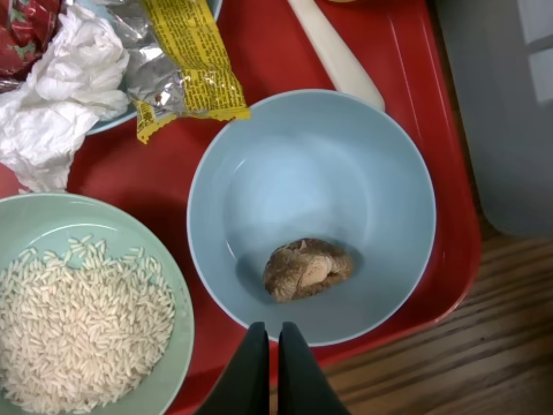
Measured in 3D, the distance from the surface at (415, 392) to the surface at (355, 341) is 0.066 metres.
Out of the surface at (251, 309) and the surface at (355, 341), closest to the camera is the surface at (251, 309).
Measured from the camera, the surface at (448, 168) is 0.224 metres away.
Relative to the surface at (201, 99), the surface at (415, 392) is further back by 0.082 metres.
